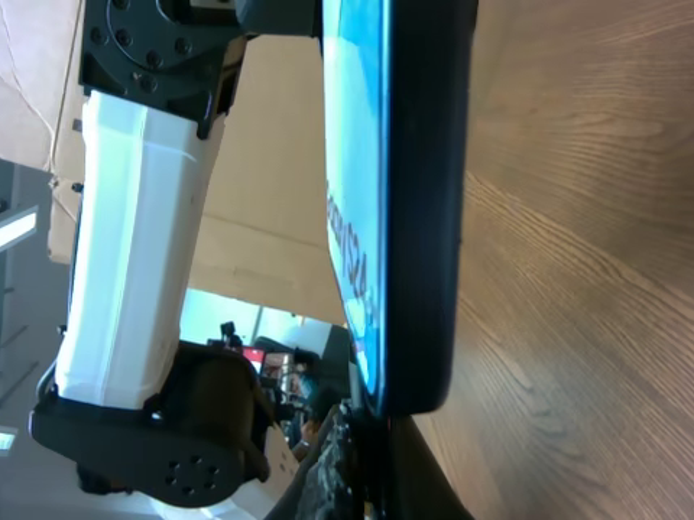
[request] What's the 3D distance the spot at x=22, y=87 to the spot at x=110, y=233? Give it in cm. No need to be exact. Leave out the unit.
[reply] 78
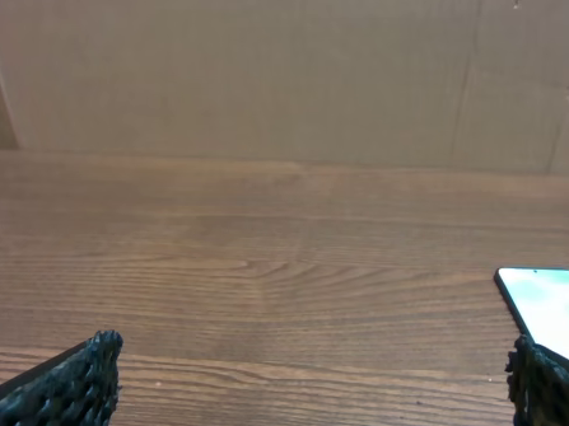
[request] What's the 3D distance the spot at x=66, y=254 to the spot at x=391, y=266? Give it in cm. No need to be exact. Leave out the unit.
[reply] 32
